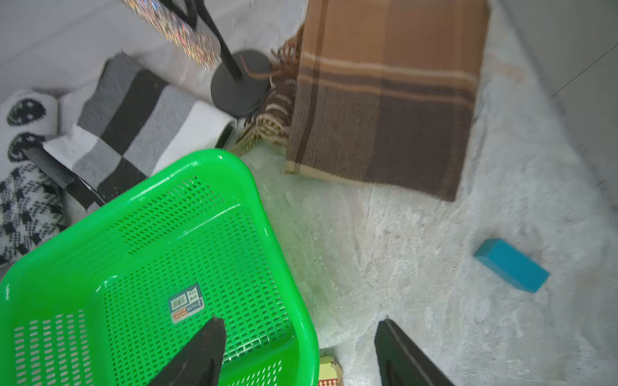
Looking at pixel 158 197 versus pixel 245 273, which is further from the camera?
pixel 245 273

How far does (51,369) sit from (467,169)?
590mm

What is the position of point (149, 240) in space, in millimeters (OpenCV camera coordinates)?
(-229, 58, 324)

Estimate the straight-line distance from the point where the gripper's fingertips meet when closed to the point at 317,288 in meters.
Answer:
0.20

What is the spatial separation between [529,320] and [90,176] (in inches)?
26.09

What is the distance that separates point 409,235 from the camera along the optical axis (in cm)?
27.2

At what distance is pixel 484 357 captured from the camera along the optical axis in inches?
9.14

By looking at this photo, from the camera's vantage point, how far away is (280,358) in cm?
25.7

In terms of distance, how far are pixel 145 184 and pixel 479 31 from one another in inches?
18.92

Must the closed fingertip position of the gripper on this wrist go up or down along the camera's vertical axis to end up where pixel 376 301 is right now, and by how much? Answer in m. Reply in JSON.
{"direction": "down", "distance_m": 0.067}

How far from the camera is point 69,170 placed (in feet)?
1.34

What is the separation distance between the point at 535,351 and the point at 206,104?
0.53 metres

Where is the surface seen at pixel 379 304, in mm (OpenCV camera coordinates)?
(94, 120, 263)

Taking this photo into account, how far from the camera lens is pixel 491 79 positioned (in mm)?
295

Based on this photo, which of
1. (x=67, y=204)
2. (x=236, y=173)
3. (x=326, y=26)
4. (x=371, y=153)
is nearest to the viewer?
(x=236, y=173)

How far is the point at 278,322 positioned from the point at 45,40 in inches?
23.93

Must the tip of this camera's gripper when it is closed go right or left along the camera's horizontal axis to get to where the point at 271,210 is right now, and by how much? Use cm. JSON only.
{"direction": "left", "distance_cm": 4.6}

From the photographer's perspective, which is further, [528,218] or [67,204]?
[67,204]

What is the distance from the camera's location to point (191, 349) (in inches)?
2.81

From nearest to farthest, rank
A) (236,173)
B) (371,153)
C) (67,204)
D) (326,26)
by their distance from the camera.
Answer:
1. (236,173)
2. (371,153)
3. (326,26)
4. (67,204)

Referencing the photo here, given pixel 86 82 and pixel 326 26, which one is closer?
pixel 326 26

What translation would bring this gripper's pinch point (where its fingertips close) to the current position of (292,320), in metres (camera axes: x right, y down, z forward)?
(-0.009, 0.046, 0.089)

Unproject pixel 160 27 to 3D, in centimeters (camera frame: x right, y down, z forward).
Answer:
(-14.5, -16.3, 22.1)

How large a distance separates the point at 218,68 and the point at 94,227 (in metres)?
0.30

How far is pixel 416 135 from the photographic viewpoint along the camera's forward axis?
28.2 cm

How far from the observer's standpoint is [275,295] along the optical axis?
294 millimetres

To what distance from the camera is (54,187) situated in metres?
0.41
